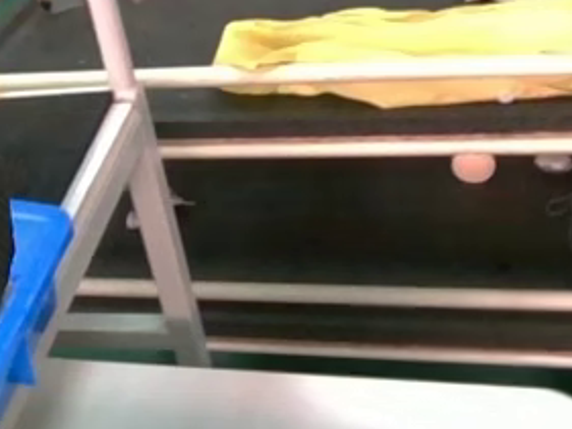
From the viewpoint of this photo, the spot at (121, 84) is 0.80 m away.
The distance between the lens and the spot at (281, 358) is 1.61 m.
Between the spot at (271, 106) and the spot at (345, 277), the one closer to the camera is the spot at (271, 106).
From the viewpoint of this photo, the spot at (367, 102) is 1.16 m away.
From the lens, the spot at (92, 102) is about 0.80 m away.
The spot at (235, 68) has a depth from the camera of 1.18 m.
